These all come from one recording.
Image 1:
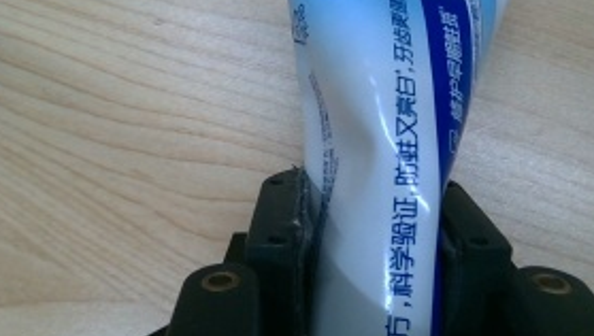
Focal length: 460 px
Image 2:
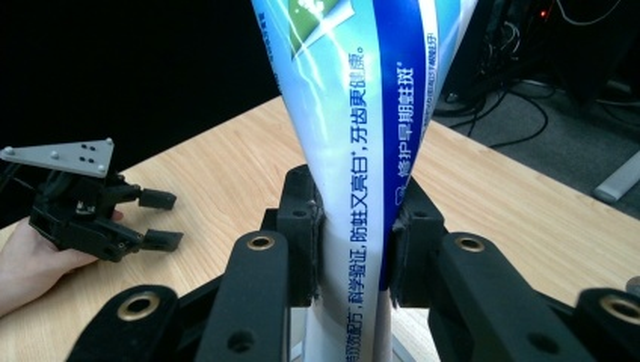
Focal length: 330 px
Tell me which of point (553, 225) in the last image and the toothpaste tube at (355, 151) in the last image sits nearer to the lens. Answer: the toothpaste tube at (355, 151) in the last image
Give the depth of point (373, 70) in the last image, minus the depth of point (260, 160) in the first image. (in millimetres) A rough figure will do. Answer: -55 mm
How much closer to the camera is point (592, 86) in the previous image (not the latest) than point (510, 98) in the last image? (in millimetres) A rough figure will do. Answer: 1450 mm
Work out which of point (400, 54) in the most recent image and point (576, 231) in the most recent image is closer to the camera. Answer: point (400, 54) in the most recent image
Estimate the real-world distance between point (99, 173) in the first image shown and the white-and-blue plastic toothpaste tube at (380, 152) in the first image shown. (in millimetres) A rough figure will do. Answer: approx. 84 mm
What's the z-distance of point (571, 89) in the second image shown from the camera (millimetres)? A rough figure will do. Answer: approx. 1368 mm
